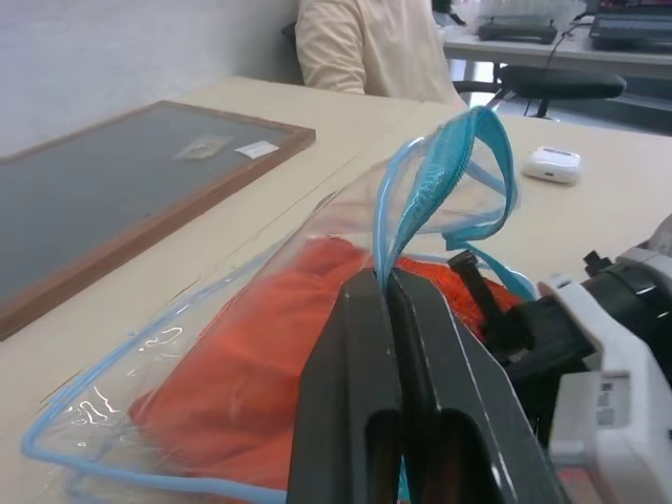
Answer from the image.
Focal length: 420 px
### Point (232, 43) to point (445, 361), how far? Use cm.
Around 84.7 cm.

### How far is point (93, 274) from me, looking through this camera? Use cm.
Around 33.6 cm.

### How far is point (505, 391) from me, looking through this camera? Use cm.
Around 6.2 cm.

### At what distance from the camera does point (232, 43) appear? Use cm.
Around 77.3 cm.

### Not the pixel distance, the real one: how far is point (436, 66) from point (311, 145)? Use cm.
Around 49.5 cm.

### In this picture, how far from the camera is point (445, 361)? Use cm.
Around 6.4 cm.

